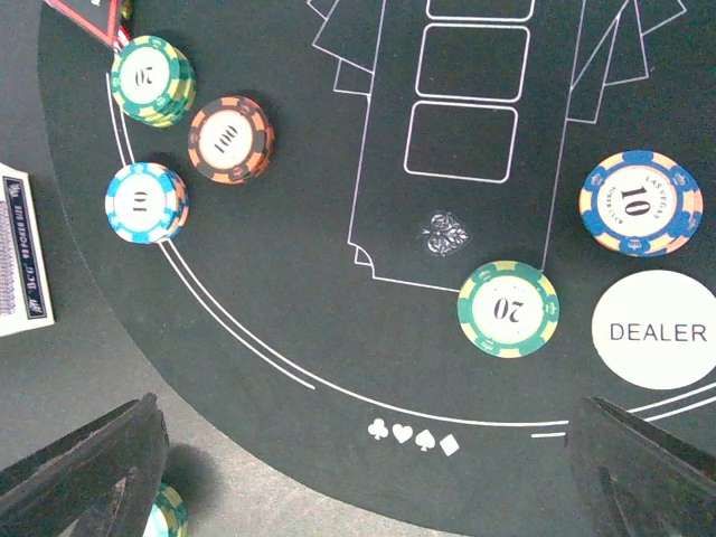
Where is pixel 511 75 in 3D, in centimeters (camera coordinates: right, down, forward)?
(6.9, -8.5, 19.0)

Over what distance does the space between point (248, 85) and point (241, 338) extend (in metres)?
0.126

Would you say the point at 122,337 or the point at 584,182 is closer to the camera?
the point at 584,182

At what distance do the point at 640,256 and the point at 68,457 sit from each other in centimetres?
19.5

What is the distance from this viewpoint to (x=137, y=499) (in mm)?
84

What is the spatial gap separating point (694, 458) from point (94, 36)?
0.291 metres

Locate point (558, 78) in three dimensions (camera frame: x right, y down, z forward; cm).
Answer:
(8.8, -8.2, 18.5)

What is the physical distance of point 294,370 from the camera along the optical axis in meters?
0.211

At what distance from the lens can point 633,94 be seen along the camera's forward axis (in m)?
0.179

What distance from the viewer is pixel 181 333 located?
22.5 cm

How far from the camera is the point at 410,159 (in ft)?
0.654

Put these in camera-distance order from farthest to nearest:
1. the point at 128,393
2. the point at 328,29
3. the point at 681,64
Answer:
1. the point at 128,393
2. the point at 328,29
3. the point at 681,64

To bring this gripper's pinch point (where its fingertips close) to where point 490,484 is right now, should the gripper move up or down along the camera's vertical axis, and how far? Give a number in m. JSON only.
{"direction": "down", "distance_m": 0.061}

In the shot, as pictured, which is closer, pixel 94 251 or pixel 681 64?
pixel 681 64

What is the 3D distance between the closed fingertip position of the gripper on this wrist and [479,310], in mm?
101

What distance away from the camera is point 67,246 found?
244 millimetres

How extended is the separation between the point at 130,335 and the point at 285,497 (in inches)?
4.61

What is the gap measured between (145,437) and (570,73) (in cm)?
20.3

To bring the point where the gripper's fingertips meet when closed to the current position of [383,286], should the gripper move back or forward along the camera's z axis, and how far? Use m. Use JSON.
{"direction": "forward", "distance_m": 0.106}

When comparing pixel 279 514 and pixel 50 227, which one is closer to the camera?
pixel 279 514

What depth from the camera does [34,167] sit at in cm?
25.0

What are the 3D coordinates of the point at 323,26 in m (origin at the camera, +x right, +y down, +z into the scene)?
(-0.014, -0.117, 0.209)

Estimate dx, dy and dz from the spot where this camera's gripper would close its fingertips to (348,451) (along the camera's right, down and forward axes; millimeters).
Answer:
(-5, 52, 110)

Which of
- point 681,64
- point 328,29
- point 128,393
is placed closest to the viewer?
point 681,64

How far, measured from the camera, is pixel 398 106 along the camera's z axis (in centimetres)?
20.1

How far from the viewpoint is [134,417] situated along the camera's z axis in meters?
0.083

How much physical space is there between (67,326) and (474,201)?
22.9 centimetres
